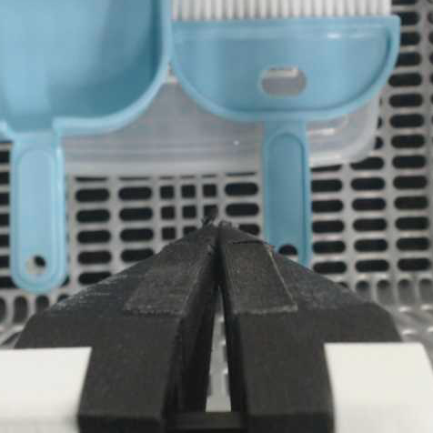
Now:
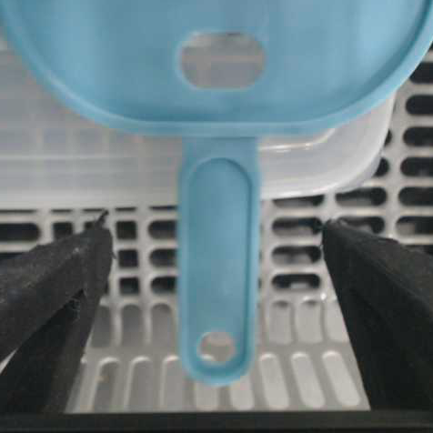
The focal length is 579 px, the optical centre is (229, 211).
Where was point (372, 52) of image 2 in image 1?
[363, 73]
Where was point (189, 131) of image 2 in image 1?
[267, 117]
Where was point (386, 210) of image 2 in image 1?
[386, 212]
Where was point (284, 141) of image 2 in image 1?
[319, 126]
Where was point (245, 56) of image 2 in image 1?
[295, 79]
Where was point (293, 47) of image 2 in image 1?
[320, 72]
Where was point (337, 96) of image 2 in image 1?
[346, 96]
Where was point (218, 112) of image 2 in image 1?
[282, 107]
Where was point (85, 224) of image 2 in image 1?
[181, 230]
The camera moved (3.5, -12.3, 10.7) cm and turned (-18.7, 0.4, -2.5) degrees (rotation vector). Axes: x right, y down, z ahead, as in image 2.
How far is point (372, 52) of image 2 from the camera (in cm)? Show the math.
Same point in image 1: (363, 73)
Lens distortion: small
With the camera's turn undone = (363, 73) rotated by (18.7, -0.4, 2.5) degrees = (389, -144)
Shift in y = -144 - 52 = -196 px
Pixels from centre = -144 - 211 = -355 px
Depth = (focal length * move down - pixels from centre * move ahead) / shift = (579 * (-12.3) - (-355) * 10.7) / (-196) = (-7121.7 - (-3798.5)) / (-196) = -3323.2 / (-196) = 17.0 cm
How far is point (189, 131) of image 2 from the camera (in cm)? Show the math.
Same point in image 1: (267, 117)
Lens distortion: small
With the camera's turn undone = (267, 117) rotated by (18.7, -0.4, 2.5) degrees = (276, -94)
Shift in y = -94 - 131 = -225 px
Pixels from centre = -94 - 211 = -305 px
Depth = (focal length * move down - pixels from centre * move ahead) / shift = (579 * (-12.3) - (-305) * 10.7) / (-225) = (-7121.7 - (-3263.5)) / (-225) = -3858.2 / (-225) = 17.1 cm
